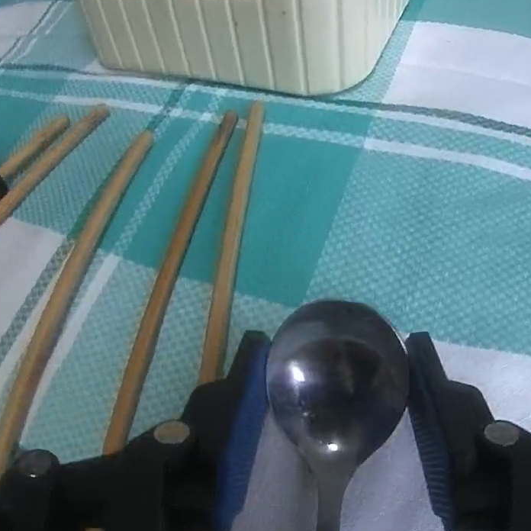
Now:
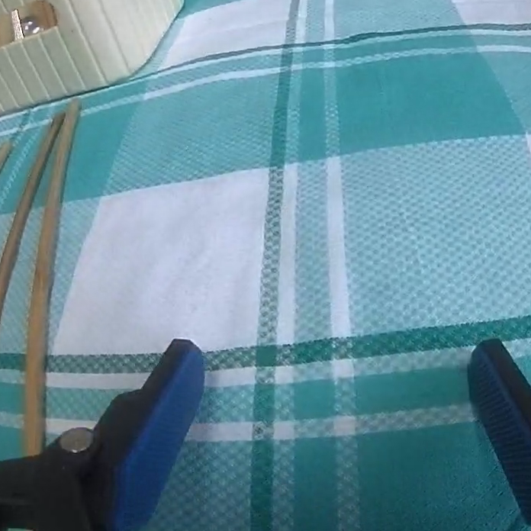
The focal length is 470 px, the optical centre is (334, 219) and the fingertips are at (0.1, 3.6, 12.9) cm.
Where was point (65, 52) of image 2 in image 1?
[262, 34]
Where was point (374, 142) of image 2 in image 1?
out of view
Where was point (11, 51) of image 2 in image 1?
[176, 2]
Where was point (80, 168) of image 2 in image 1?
[265, 236]
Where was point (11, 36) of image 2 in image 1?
out of view
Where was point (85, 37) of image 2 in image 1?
[299, 26]
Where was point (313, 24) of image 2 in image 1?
out of view
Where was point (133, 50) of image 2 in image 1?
[355, 59]
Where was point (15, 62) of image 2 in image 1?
[179, 19]
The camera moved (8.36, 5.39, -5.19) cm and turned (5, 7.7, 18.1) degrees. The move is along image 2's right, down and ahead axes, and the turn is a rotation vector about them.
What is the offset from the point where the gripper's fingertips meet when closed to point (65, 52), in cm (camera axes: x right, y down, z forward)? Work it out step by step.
Match in image 1: (262, 34)
Lens distortion: too large to triangulate
Depth ≈ 22.7 cm
Right of the camera ≈ -15.5 cm
Down from the camera ≈ -9.7 cm
Offset = (right, down, depth) - fingertips = (-15.5, -9.7, 22.7) - (0.1, 3.6, 12.9) = (-15.6, -13.3, 9.8) cm
Between the fingers? no
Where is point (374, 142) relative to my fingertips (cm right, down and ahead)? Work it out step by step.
Match in image 1: out of view, so can't triangulate
Depth ≈ 18.3 cm
Right of the camera = (x - centre x) × depth / focal length = (374 - 334) × 18.3 / 470 = 1.6 cm
Down from the camera = (y - centre y) × depth / focal length = (142 - 219) × 18.3 / 470 = -3.0 cm
Offset = (right, down, depth) - fingertips = (1.6, -3.0, 18.3) - (0.1, 3.6, 12.9) = (1.5, -6.6, 5.4) cm
Between the fingers? no
